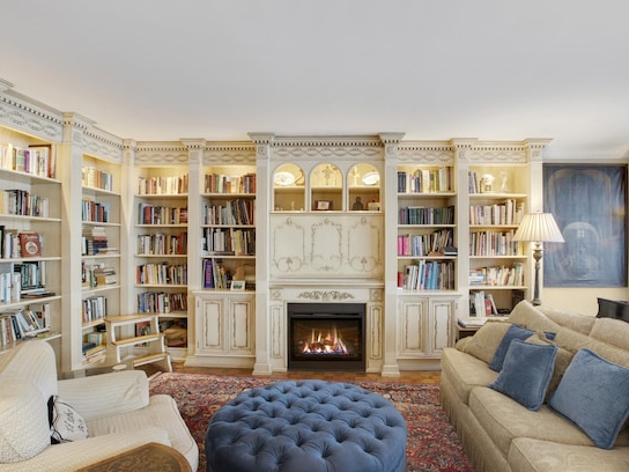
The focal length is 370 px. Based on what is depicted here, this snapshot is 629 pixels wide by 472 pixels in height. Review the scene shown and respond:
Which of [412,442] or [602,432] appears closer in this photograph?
[602,432]

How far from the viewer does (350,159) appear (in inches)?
160

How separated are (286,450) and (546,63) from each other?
271 centimetres

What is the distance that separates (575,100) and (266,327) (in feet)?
11.6

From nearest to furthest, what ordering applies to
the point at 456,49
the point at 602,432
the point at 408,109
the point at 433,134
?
the point at 602,432
the point at 456,49
the point at 408,109
the point at 433,134

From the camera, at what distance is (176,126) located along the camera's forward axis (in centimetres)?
378

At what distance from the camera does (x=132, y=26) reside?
2.00 m

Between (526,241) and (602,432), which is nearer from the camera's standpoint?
(602,432)

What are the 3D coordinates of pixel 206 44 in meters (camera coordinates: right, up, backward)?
(-0.63, 1.11, -2.18)

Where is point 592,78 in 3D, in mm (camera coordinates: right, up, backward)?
(1924, 1090, -2477)

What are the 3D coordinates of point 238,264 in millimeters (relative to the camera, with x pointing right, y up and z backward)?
(-919, -348, -4520)

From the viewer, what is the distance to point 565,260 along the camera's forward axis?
422cm

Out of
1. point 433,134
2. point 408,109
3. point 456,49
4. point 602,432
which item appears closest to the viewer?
point 602,432

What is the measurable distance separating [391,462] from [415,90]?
2.45m

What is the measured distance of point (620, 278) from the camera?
418cm

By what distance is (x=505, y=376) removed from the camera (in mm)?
2223

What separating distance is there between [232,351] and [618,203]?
4.79 metres

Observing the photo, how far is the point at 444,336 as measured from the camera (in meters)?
3.95

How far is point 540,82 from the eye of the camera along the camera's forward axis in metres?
2.58

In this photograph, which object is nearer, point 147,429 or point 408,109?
point 147,429

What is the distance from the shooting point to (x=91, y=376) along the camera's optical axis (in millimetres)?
2355

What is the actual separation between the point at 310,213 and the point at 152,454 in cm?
302

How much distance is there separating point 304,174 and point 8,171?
8.43 feet
